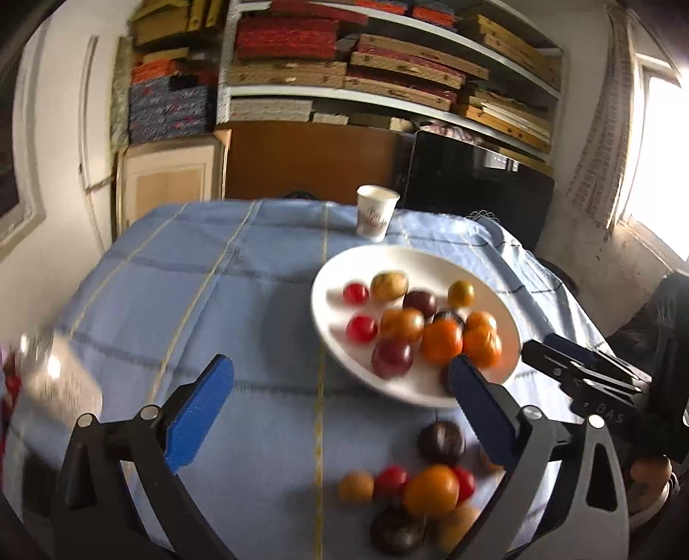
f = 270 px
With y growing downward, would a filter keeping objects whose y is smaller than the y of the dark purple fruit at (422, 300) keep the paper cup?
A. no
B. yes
B
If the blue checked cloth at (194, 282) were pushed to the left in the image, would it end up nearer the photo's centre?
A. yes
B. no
B
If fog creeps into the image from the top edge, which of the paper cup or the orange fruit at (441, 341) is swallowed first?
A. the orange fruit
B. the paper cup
B
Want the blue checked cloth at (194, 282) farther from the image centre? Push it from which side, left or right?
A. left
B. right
B
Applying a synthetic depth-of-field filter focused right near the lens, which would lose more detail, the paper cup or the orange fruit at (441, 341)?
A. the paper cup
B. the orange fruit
A
